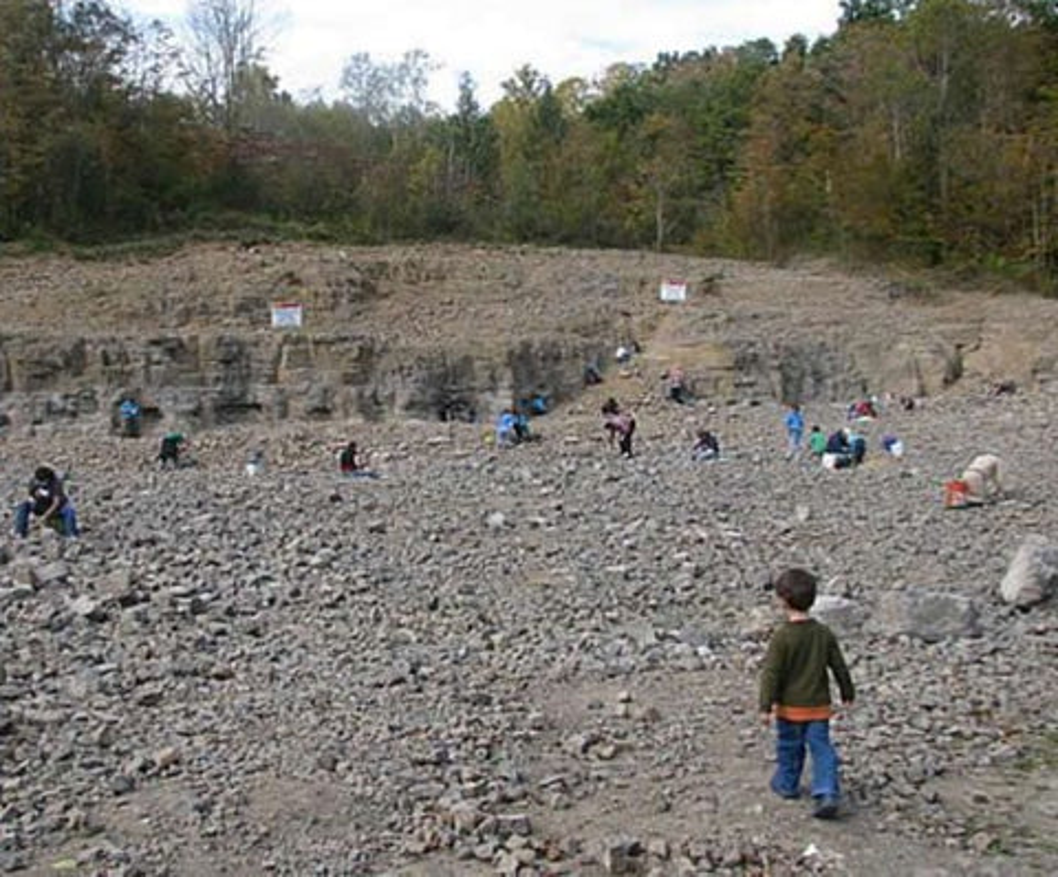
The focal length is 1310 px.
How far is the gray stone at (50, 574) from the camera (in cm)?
1296.1
